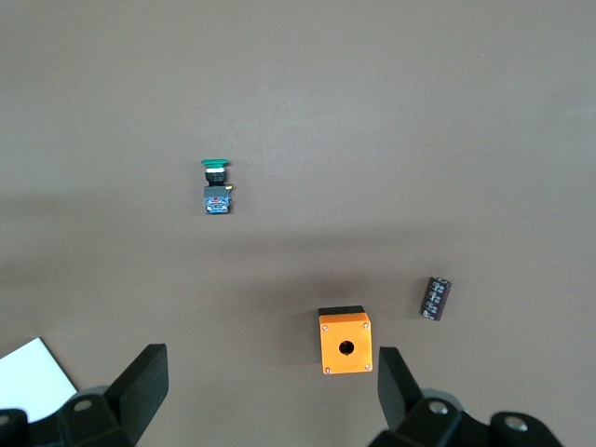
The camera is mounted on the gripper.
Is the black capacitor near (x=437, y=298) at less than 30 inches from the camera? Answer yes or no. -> yes
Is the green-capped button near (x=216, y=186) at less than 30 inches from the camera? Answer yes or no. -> yes
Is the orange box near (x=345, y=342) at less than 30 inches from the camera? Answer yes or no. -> yes
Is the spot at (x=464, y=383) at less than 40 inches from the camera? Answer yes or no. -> yes
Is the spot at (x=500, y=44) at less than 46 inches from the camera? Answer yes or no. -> yes
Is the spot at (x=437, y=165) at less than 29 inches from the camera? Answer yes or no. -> yes
